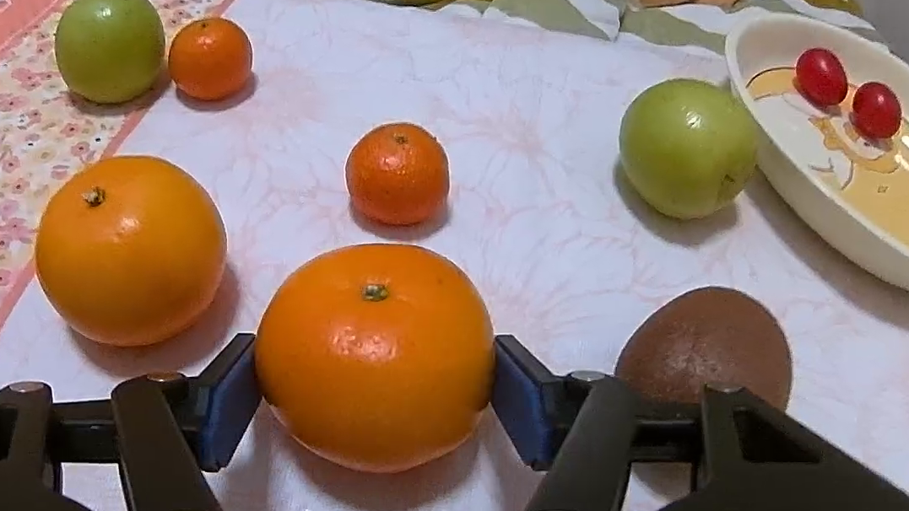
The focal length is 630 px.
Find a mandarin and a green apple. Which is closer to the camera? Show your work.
Mandarin: at (373, 346), depth ≈ 11.7 cm
Green apple: at (688, 137), depth ≈ 20.3 cm
Comparison: 11.7 < 20.3
Answer: mandarin
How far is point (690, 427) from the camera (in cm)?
8.3
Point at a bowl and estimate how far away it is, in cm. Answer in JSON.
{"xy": [908, 179], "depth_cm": 24.5}
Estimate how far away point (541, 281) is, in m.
0.207
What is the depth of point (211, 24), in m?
0.259
